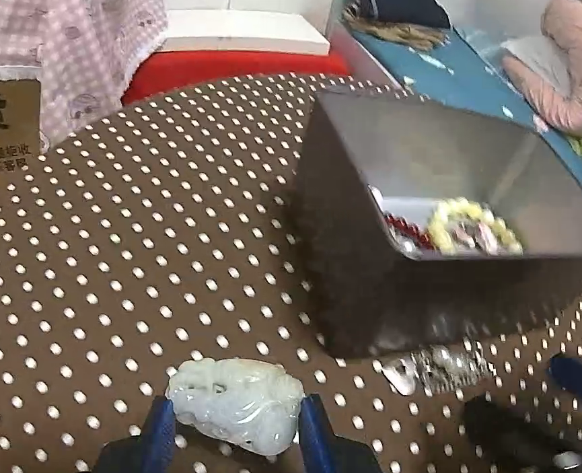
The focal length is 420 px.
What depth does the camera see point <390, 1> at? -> Around 1.22 metres
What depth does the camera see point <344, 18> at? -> Around 1.38 metres
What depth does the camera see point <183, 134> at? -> Around 0.25 metres
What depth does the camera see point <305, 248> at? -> Around 0.20 metres
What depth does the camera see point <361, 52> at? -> Around 1.29 metres
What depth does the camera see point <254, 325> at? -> Around 0.17 metres
